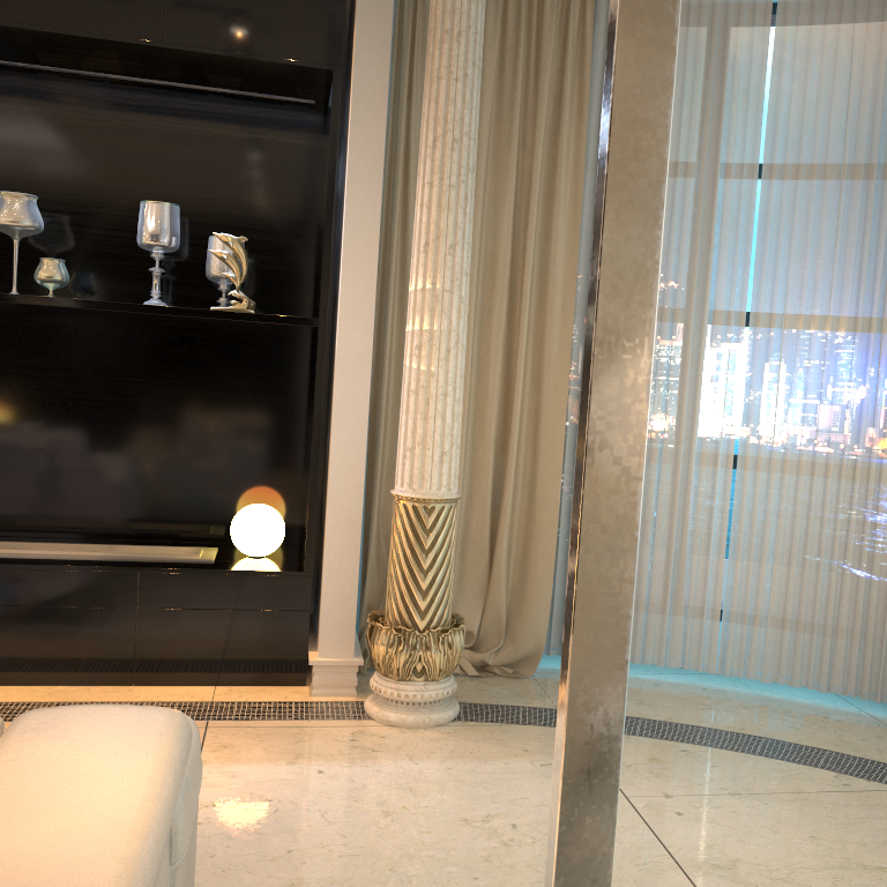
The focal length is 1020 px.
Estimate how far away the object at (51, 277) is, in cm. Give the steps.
Edges: (51, 257), (51, 296)
Physical span ~ 14.8 cm
Apparent span = 296 - 257 = 39 px
Depth = focal length * physical span / apparent span = 1020 * 14.8 / 39 = 387.1 cm
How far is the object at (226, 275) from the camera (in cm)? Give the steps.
Edges: (223, 232), (230, 310)
Physical span ~ 31.1 cm
Apparent span = sqrt((230 - 223)**2 + (310 - 232)**2) = 78 px
Depth = focal length * physical span / apparent span = 1020 * 31.1 / 78 = 406.7 cm
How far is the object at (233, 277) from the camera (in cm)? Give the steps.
Edges: (226, 233), (230, 311)
Physical span ~ 29.8 cm
Apparent span = sqrt((230 - 226)**2 + (311 - 233)**2) = 78 px
Depth = focal length * physical span / apparent span = 1020 * 29.8 / 78 = 389.7 cm
